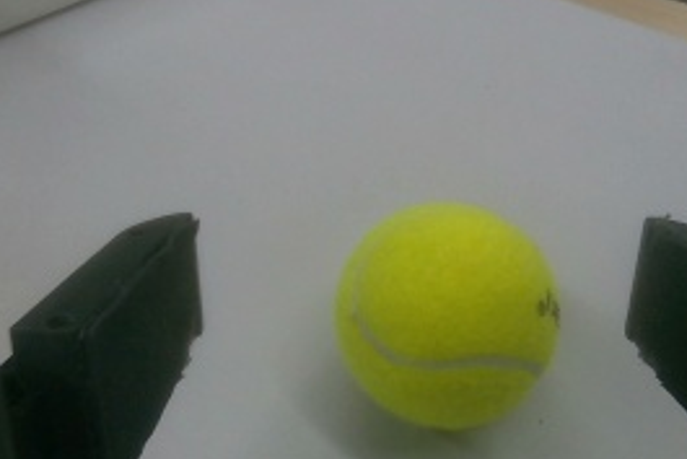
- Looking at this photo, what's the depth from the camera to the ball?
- I'd say 14.0 cm.
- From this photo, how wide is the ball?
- It's about 6.1 cm across.
